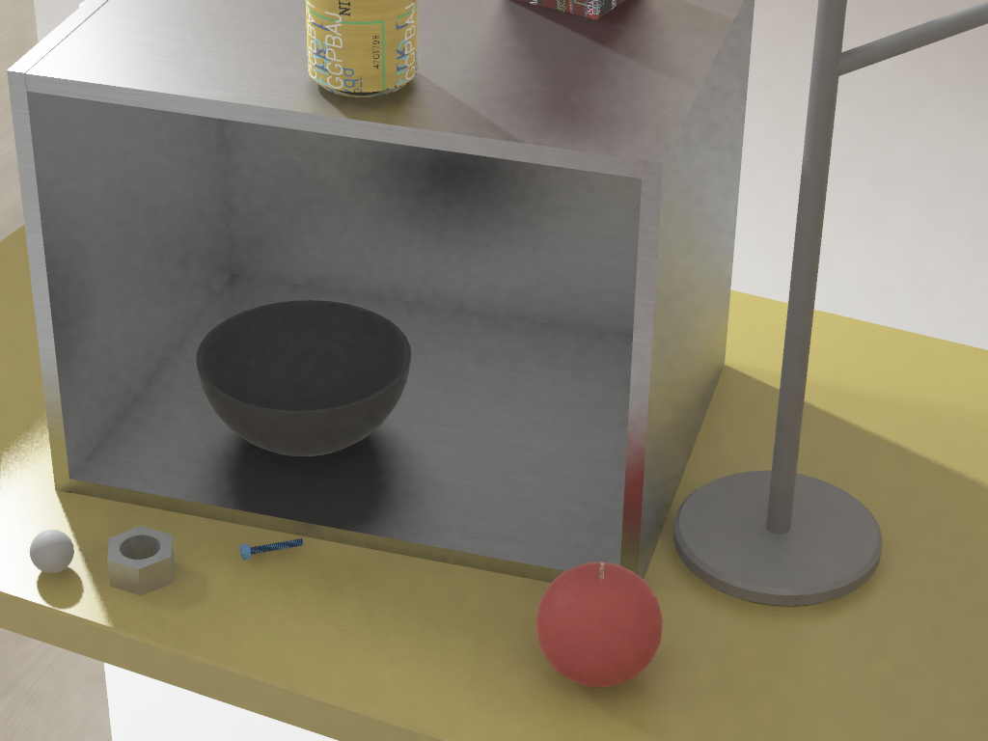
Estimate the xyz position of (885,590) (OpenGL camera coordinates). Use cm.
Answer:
(24.0, -13.6, -133.6)

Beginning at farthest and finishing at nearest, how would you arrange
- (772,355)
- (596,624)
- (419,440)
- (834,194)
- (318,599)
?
(834,194)
(772,355)
(419,440)
(318,599)
(596,624)

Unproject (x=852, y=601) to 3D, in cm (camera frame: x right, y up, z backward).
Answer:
(21.9, -14.1, -132.7)

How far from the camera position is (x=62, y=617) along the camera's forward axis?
4.291ft

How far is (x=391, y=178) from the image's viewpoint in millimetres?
1553

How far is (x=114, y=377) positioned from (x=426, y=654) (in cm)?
31.8

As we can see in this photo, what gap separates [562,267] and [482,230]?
2.49 inches

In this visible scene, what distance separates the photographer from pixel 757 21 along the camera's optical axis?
13.525 feet

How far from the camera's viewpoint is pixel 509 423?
4.815 feet

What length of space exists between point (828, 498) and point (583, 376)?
0.693 ft

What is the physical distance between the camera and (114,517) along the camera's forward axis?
1.389 m

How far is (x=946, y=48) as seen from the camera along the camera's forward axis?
4.028 meters

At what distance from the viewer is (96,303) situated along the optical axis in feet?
4.603

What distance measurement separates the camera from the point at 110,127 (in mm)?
1380

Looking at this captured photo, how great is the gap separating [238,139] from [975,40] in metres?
2.755

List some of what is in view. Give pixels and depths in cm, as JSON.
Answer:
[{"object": "ball", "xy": [51, 551], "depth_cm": 132.3}, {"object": "bolt", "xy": [268, 547], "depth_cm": 135.5}]

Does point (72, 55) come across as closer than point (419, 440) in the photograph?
Yes
